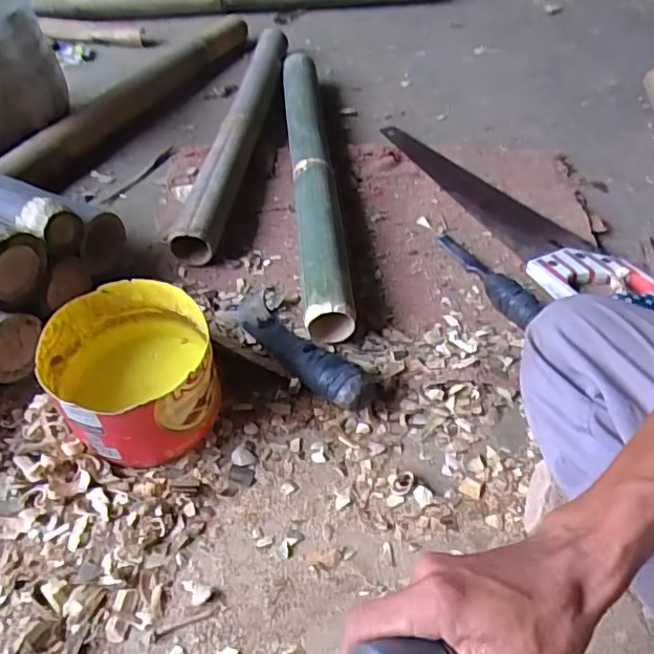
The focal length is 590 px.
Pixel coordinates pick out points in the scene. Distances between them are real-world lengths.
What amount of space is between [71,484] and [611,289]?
604mm

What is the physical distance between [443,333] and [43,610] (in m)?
0.453

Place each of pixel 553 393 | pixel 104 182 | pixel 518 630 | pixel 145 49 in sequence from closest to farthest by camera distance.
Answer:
pixel 518 630 → pixel 553 393 → pixel 104 182 → pixel 145 49

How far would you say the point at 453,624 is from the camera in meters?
0.265

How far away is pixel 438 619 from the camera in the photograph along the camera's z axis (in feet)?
0.869

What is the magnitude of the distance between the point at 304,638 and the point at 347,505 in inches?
4.50

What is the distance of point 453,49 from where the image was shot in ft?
3.681

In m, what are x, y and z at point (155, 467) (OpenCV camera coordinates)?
(-0.158, 0.130, 0.544)

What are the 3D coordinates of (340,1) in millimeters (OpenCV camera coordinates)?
(29, -725, 1313)

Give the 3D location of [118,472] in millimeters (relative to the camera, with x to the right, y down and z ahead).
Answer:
(-189, 132, 536)

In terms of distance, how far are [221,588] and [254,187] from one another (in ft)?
1.719

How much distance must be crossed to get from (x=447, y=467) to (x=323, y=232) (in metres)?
0.299

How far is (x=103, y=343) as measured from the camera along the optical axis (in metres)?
0.587

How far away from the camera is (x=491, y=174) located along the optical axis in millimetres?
850

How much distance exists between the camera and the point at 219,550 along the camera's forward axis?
1.642 ft

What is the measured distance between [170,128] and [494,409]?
2.325 feet

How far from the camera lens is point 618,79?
3.425 feet

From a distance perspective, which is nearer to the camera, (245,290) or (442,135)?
(245,290)

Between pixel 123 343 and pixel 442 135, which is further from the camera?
pixel 442 135

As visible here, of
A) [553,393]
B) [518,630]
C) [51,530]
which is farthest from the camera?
[51,530]

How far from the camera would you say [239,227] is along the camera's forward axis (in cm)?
74.6

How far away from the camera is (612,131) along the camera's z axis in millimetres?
936
